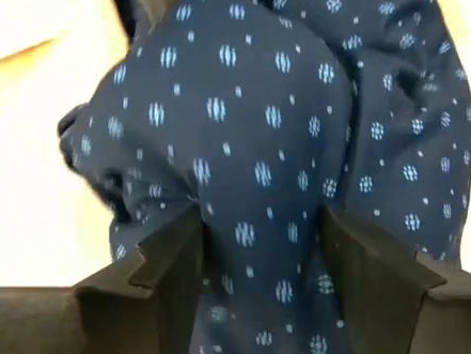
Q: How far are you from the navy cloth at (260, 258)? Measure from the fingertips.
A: 0.5 in
